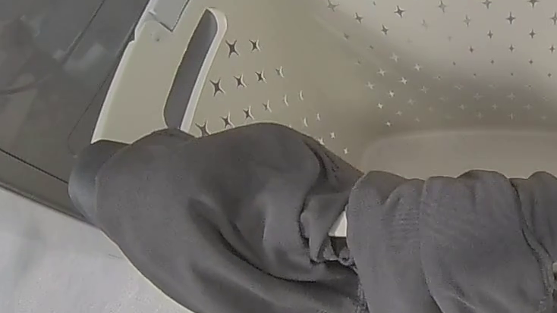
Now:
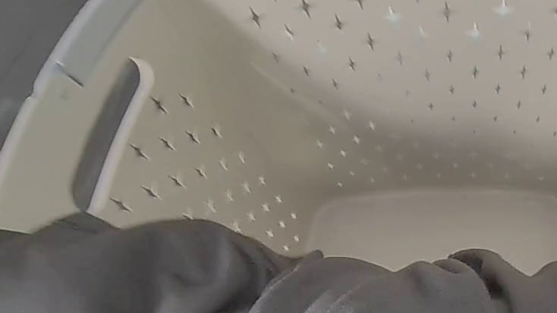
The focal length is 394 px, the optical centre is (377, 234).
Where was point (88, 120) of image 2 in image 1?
[178, 59]
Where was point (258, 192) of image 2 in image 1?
[315, 128]
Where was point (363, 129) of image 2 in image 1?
[410, 72]
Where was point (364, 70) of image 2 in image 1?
[411, 17]
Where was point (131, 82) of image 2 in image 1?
[210, 29]
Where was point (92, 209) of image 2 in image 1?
[183, 129]
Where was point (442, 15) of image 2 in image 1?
out of view
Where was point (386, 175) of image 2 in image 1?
[431, 115]
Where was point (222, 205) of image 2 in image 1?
hidden
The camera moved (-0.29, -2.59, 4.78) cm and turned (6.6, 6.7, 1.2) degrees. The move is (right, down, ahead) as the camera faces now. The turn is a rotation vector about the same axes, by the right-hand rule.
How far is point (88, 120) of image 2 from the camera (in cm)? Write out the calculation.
Same point in image 1: (178, 59)
Lens distortion: too large to triangulate
Depth by eye: about 19.6 cm
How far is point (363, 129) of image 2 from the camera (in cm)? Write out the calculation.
Same point in image 1: (410, 72)
Lens distortion: too large to triangulate
Depth by eye: about 39.8 cm
